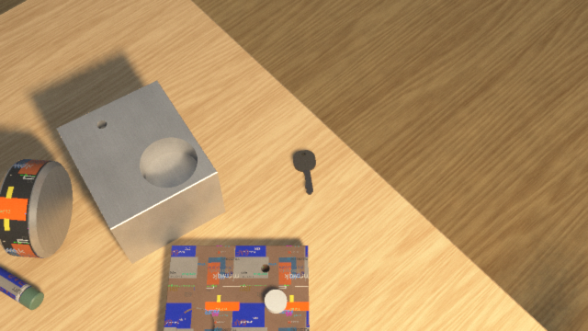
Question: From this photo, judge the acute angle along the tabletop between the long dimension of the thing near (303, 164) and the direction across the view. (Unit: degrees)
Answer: 82

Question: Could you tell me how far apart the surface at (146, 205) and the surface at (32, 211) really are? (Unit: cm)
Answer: 9.2

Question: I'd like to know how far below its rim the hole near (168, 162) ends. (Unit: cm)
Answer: 2.5

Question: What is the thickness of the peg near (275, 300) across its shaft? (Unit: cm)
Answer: 1.9

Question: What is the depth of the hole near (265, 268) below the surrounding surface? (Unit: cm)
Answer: 1.4

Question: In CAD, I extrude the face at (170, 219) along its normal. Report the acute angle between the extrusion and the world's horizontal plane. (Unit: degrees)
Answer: 0

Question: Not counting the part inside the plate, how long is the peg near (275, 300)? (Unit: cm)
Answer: 0.7

